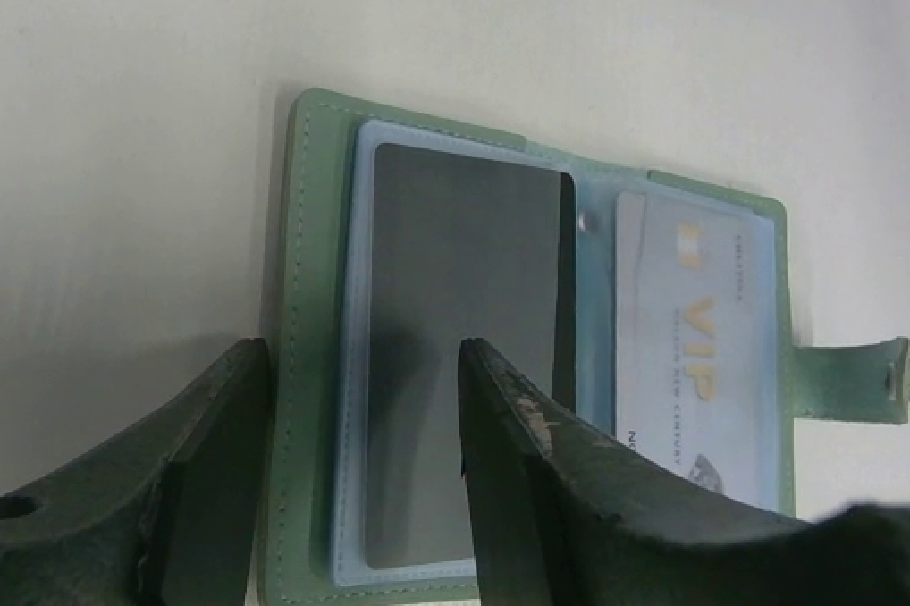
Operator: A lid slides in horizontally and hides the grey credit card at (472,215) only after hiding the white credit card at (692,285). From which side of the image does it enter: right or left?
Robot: right
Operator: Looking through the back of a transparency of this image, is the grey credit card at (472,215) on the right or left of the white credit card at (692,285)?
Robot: right
